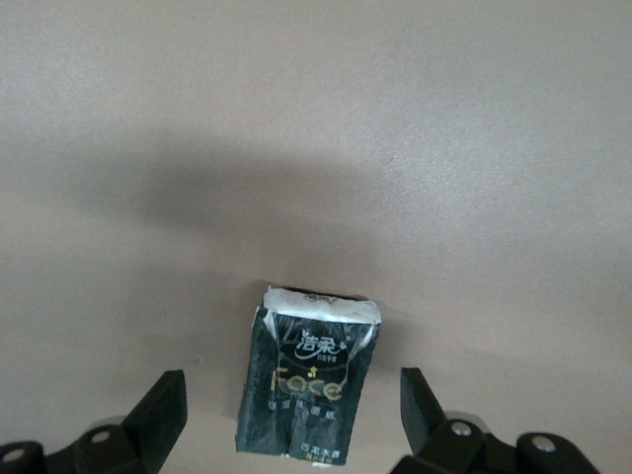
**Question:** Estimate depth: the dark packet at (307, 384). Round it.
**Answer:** 16 cm

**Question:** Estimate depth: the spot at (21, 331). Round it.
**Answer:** 18 cm

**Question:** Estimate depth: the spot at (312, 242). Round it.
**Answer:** 17 cm

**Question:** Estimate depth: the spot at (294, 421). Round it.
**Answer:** 16 cm

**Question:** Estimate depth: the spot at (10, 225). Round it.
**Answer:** 18 cm

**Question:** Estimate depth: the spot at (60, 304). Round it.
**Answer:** 18 cm

